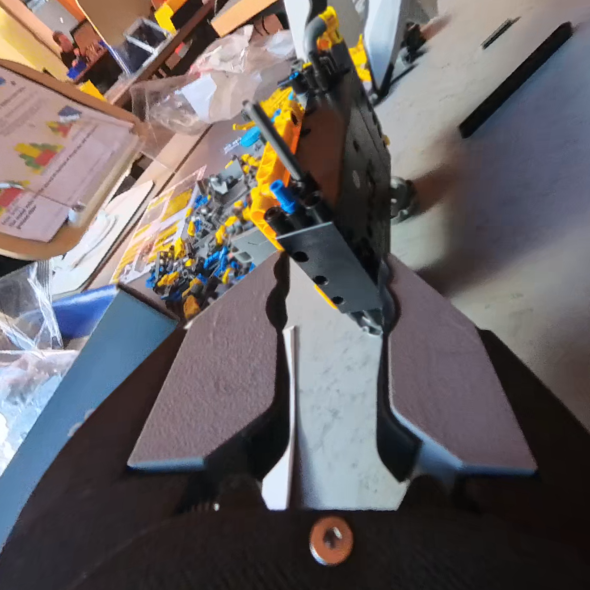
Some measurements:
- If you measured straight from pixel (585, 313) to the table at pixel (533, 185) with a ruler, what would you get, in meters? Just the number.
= 0.083
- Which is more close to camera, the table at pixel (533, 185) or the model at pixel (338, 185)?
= model
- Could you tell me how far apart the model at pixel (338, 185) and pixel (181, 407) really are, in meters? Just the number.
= 0.086
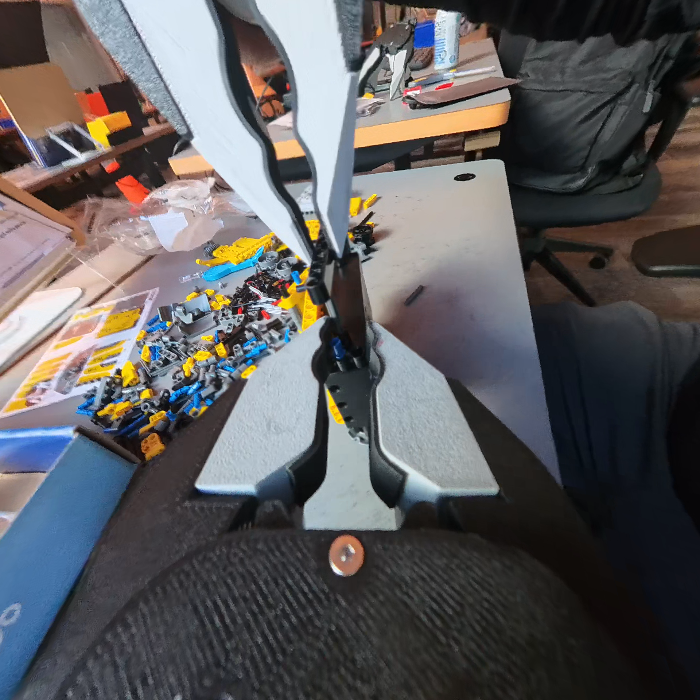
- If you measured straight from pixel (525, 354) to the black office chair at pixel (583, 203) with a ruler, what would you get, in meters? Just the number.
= 0.879
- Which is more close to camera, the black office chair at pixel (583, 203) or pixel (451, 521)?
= pixel (451, 521)
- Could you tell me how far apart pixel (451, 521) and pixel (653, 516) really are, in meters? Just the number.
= 0.295
